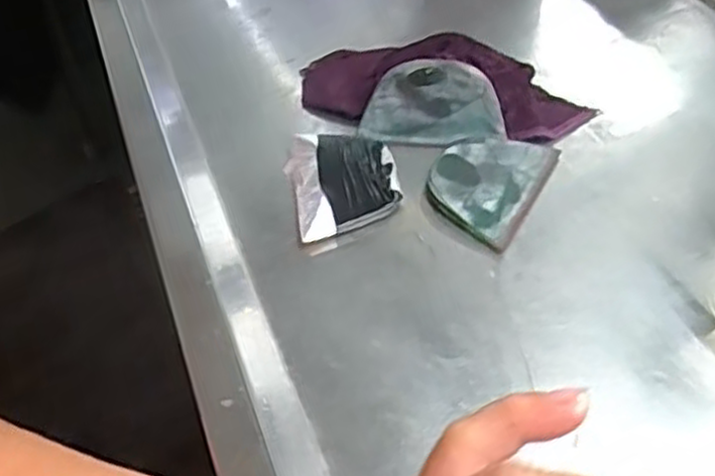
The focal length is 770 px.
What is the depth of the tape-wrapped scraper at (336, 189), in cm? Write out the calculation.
Opposite edges: (291, 190), (401, 190)
Physical size ≈ 6.4 cm
Size in the image = 401 − 291 = 110 px
Depth = focal length × physical size / size in the image = 770 × 6.4 / 110 = 44.8 cm
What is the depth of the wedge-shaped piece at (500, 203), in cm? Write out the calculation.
Opposite edges: (549, 144), (487, 247)
Physical size ≈ 6.9 cm
Size in the image = √((549 − 487)² + (247 − 144)²) = 120 px
Depth = focal length × physical size / size in the image = 770 × 6.9 / 120 = 44.3 cm
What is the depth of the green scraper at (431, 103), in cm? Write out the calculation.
Opposite edges: (357, 130), (506, 130)
Physical size ≈ 9.2 cm
Size in the image = 506 − 357 = 149 px
Depth = focal length × physical size / size in the image = 770 × 9.2 / 149 = 47.5 cm
